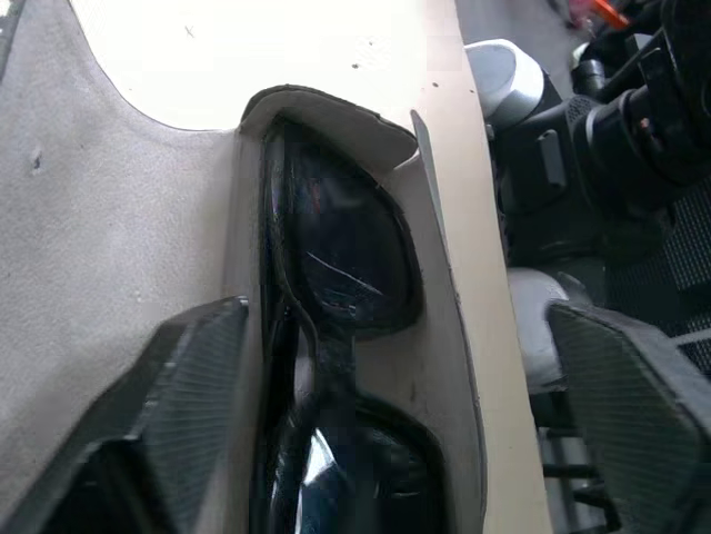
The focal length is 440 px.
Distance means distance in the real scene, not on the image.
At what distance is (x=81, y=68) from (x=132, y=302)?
0.071 metres

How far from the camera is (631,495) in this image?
0.071m

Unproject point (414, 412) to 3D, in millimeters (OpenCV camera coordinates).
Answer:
(17, 43, 131)

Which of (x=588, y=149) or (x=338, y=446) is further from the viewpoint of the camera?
(x=588, y=149)

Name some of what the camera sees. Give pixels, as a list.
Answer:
- glasses [334,268]

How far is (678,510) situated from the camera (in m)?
0.063

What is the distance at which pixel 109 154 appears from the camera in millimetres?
118

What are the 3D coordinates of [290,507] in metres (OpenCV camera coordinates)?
(-0.014, 0.049, 0.088)

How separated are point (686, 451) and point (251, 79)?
0.153 metres

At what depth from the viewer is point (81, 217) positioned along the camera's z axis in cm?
11.0

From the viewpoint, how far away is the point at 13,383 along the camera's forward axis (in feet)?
0.303

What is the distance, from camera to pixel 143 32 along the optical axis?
137 mm

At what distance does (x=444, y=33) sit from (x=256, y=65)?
4.22 inches

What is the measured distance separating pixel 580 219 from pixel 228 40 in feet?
0.829

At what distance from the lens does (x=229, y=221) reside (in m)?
0.127

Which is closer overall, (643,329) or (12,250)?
(643,329)

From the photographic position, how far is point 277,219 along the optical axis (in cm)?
10.8

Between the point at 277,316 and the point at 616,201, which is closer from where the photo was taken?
the point at 277,316
